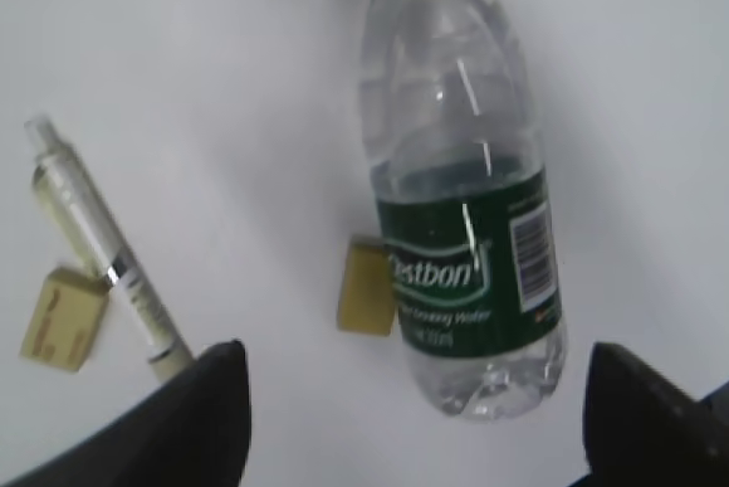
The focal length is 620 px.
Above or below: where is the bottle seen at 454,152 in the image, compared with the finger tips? In the image, the bottle seen at 454,152 is above the finger tips.
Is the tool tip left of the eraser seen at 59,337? Nope
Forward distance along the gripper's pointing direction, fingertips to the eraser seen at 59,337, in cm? Along the tool axis, the eraser seen at 59,337 sits beyond the tool tip by 9.5 cm.
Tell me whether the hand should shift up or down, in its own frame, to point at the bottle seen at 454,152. In the tool frame, the vertical direction toward the bottle seen at 454,152 is up.
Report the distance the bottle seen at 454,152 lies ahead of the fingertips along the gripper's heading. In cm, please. In the pointing direction, the distance still to close between the jaws and the bottle seen at 454,152 is 8.0 cm.
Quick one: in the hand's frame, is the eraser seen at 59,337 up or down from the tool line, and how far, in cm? The up/down move of the end effector in its own frame that lines it up with the eraser seen at 59,337 is 4.8 cm down.
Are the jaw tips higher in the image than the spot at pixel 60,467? Yep.
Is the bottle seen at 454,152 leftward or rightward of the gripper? With respect to the fingers, the bottle seen at 454,152 is located on the right.
